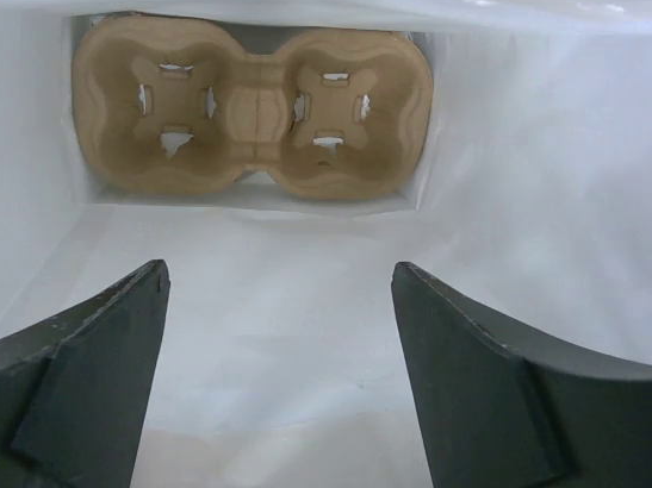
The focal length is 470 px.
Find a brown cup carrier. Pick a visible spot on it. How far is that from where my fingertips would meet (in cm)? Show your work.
Where the fingertips would meet: pixel (279, 268), depth ≈ 14.9 cm
Brown cup carrier: pixel (326, 113), depth ≈ 33.0 cm
Ahead = object depth - fingertip depth = 33.0 - 14.9 = 18.1 cm
Right of the fingertips ≈ 3.1 cm
Down from the fingertips ≈ -8.6 cm
Distance = √(ahead² + right² + down²) = √(18.1² + 3.1² + (-8.6)²) = 20.3 cm
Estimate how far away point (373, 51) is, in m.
0.277
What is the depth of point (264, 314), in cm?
21.1
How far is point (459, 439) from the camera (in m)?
0.092
